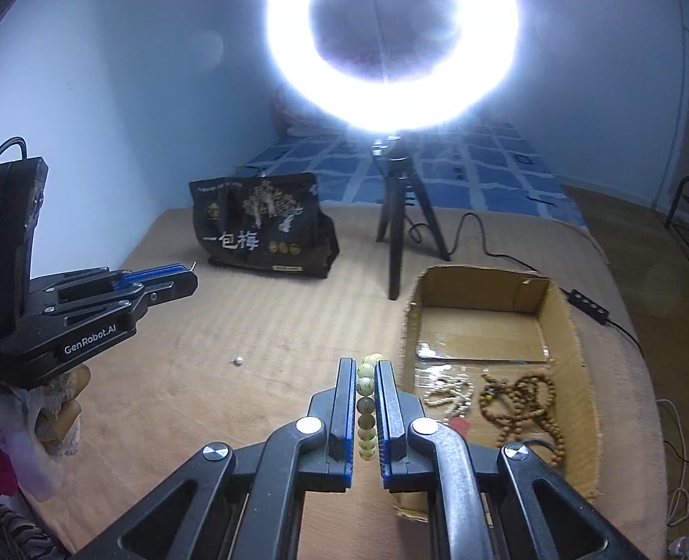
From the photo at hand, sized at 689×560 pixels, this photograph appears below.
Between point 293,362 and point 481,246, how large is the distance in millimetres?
338

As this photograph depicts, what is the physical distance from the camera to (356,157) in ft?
2.717

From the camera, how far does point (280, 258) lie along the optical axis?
1.403 ft

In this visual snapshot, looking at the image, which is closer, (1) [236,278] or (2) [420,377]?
(2) [420,377]

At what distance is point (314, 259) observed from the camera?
0.412 metres

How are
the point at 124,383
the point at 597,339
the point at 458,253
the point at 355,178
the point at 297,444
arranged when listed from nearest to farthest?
the point at 297,444 → the point at 597,339 → the point at 124,383 → the point at 458,253 → the point at 355,178

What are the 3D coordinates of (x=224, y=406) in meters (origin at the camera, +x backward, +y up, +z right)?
(-0.294, -0.139, -0.135)

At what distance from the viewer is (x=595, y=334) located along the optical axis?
28.7 centimetres

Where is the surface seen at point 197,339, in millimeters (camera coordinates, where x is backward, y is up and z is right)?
(-372, -80, -203)

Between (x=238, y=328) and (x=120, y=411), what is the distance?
0.697ft

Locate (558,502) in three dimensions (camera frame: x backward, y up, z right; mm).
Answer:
(-39, -49, 46)

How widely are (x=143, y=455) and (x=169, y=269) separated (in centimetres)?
24.6

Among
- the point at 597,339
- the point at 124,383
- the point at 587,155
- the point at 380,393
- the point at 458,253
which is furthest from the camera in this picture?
the point at 587,155

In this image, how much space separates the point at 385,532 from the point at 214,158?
0.968 meters

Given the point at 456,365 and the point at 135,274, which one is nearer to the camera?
the point at 135,274

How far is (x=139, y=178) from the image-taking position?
22.58 inches

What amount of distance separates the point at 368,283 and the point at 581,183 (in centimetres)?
166.2

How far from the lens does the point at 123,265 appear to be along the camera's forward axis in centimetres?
54.6

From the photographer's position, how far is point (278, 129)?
1104 millimetres

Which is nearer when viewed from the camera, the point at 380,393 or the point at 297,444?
the point at 297,444

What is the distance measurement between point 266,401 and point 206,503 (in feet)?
0.887

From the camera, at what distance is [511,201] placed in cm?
56.9

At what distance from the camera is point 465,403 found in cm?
25.7
